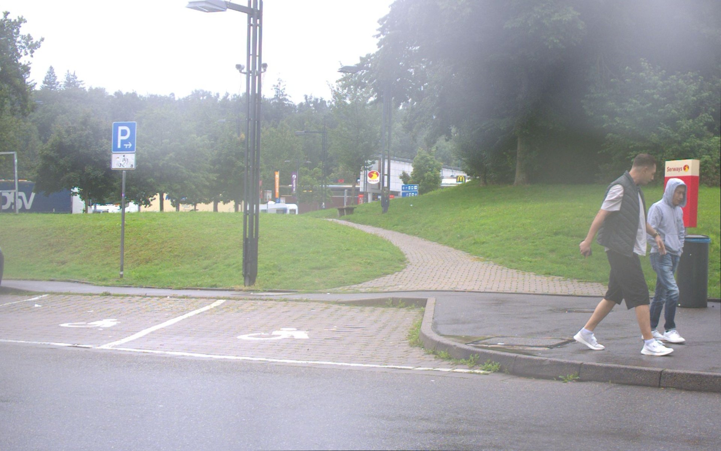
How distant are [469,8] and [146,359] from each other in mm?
29599

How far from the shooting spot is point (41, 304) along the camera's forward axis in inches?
825

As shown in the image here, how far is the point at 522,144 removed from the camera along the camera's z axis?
168 feet

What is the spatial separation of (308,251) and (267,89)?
14.2ft

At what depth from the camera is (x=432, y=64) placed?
180 ft

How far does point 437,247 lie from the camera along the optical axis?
30287 mm

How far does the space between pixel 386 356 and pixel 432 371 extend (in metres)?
1.46

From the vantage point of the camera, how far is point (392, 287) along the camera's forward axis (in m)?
22.4

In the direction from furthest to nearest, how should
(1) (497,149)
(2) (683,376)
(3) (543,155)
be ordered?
(1) (497,149), (3) (543,155), (2) (683,376)

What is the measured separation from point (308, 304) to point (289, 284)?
146 inches

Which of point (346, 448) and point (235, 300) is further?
point (235, 300)

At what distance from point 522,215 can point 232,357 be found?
21225 millimetres

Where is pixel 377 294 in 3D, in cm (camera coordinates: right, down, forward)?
(31, 117, 2060)

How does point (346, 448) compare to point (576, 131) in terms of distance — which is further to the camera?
point (576, 131)

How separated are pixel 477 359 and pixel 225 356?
9.72 ft

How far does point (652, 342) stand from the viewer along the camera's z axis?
11886 mm

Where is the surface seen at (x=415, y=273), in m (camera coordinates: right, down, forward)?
(1.07, 0.98, 24.19)

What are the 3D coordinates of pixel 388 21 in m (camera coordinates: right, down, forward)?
(1.04, -6.81, 44.26)

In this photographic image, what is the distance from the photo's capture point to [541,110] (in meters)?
45.1

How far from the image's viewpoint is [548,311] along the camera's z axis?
672 inches

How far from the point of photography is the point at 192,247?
28.0 metres

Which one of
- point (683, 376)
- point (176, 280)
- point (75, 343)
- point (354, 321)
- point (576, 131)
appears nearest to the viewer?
point (683, 376)

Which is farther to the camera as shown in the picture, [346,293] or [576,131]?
[576,131]
